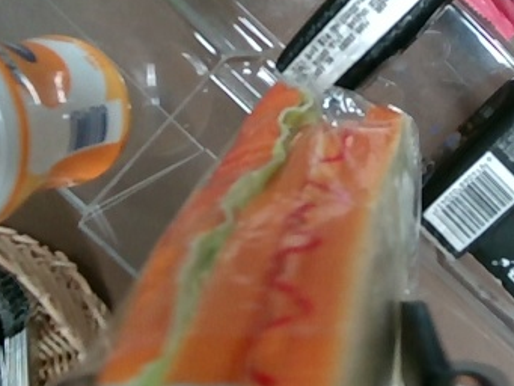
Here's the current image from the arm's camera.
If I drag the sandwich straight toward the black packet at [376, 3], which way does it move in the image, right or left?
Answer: Right.
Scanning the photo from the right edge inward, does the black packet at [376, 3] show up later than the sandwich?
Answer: No.
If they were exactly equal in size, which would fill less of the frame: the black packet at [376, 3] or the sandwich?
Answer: The black packet.
